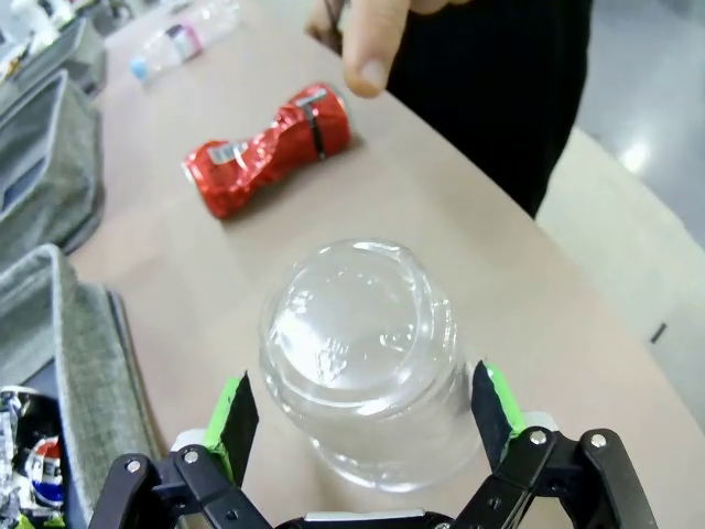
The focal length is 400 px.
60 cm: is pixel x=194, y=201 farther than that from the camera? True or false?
False
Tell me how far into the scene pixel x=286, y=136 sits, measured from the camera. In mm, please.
About 263 mm
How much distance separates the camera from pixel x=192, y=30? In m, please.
About 0.438 m
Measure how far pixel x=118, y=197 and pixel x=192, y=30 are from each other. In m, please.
About 0.272 m
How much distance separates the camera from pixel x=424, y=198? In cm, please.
About 26.0 cm
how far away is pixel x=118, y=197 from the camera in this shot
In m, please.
About 0.337 m
